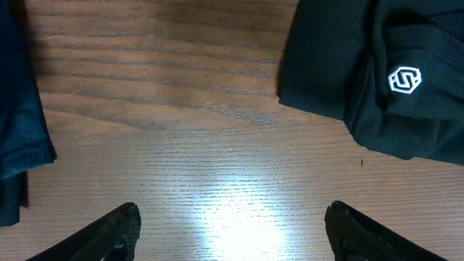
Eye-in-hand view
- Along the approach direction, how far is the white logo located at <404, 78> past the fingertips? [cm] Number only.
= 7.8
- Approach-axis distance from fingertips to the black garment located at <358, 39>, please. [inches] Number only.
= 4.5
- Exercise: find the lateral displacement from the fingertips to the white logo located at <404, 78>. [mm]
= right by 110
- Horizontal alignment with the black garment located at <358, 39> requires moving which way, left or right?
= right
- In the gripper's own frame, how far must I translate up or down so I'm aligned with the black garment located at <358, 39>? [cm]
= up by 5.7
